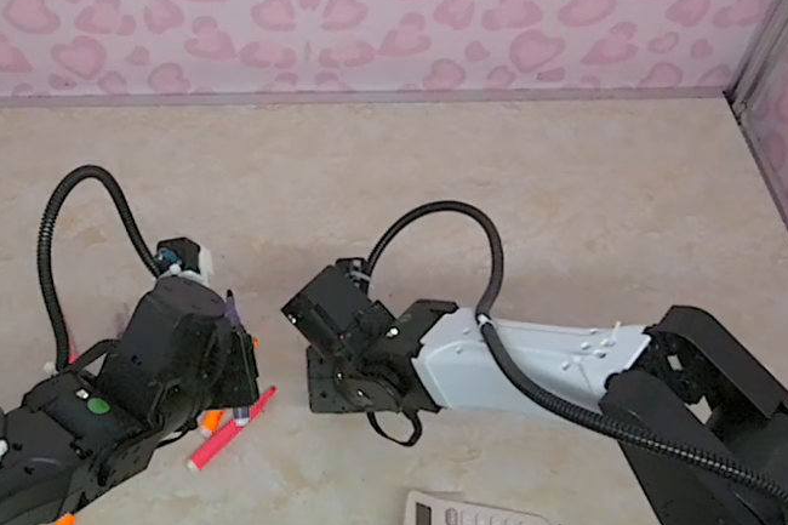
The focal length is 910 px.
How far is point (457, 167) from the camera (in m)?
1.162
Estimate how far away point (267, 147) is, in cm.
118.6
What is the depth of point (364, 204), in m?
1.124
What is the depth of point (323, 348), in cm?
77.9
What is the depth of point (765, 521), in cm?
49.3
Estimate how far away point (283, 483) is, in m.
0.899
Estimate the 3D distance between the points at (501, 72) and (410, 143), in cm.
17.8
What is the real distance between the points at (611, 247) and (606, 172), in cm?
12.4
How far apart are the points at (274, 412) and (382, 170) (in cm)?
36.4
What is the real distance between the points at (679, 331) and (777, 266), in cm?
63.5
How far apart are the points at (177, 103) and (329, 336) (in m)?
0.556
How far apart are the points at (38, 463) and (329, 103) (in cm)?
76.8
